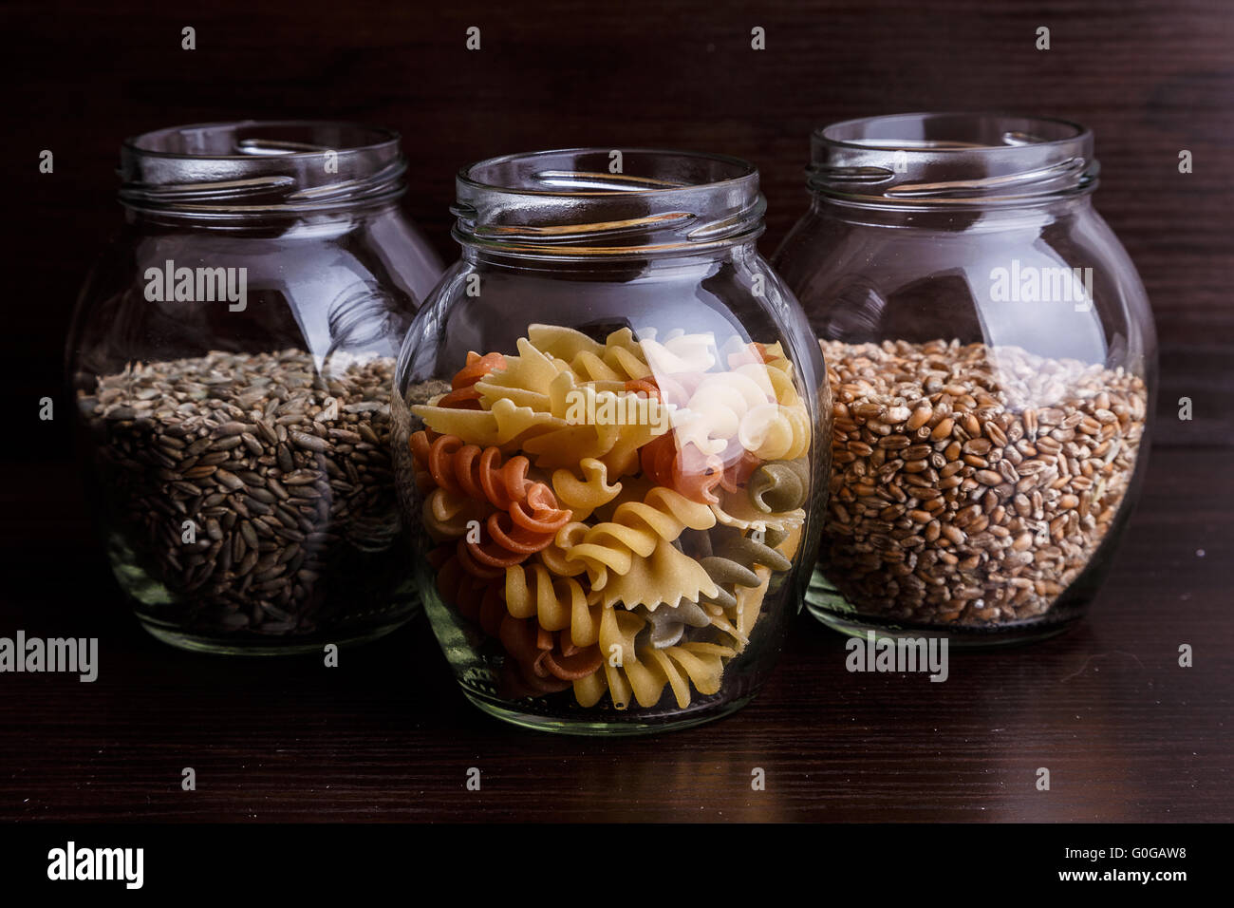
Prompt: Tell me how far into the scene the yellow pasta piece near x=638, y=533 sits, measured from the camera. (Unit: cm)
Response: 43.4 cm.

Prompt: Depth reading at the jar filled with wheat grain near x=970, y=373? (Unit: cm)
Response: 48.3 cm.

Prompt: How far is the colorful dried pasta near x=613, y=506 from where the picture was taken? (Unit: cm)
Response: 44.0 cm.

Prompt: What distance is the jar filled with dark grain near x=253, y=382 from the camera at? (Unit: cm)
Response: 48.8 cm.

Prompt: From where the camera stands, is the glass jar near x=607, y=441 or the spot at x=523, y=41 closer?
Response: The glass jar near x=607, y=441.

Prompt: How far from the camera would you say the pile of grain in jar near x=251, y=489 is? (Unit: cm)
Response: 48.4 cm.

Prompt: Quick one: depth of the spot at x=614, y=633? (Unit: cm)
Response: 44.2 cm.

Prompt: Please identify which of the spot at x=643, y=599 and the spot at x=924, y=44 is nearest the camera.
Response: The spot at x=643, y=599.

